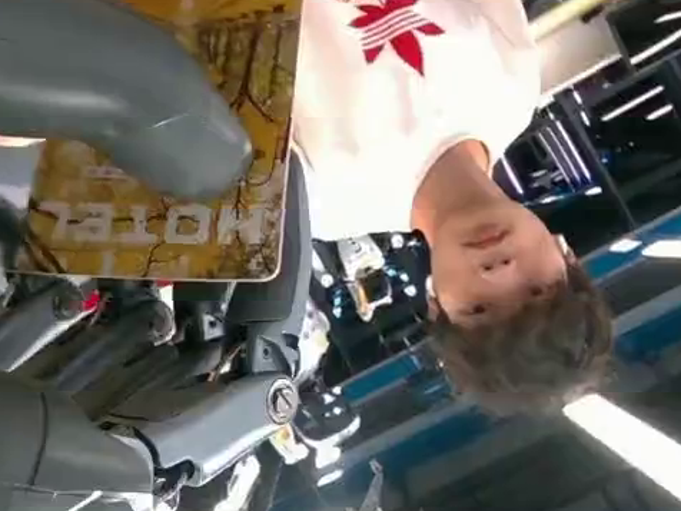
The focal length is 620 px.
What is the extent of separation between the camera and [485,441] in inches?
162.19

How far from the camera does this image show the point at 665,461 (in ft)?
8.728

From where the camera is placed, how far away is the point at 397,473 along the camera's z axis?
13.789 feet

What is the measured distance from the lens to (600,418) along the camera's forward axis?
129.70 inches

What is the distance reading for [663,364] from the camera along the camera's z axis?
4.019 m

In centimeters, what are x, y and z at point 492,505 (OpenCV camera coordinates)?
(83.9, 141.0, 363.4)

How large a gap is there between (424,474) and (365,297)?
122.6cm

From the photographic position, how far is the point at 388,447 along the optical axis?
13.553 feet

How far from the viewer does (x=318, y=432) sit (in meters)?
2.109

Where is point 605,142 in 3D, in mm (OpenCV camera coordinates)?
(2290, -993, 5855)

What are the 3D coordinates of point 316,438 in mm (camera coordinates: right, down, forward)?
(-85, 621, 2106)

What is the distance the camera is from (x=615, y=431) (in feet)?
10.190

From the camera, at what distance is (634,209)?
581.1cm
